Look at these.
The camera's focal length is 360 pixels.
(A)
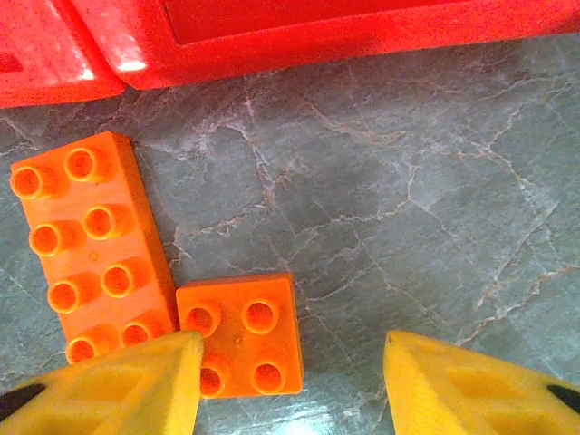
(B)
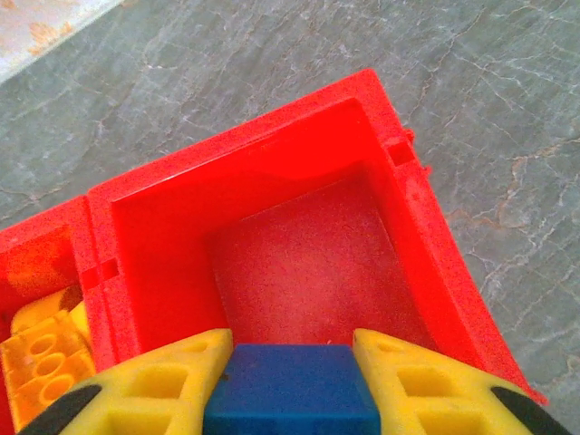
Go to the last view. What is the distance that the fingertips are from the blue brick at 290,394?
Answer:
roughly 2.5 centimetres
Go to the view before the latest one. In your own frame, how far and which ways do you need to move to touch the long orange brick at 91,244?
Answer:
Move 5.7 centimetres left, 2.2 centimetres up and 1.6 centimetres forward.
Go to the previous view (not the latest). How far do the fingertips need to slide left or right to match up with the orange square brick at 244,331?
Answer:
I'd say 1.4 centimetres left.
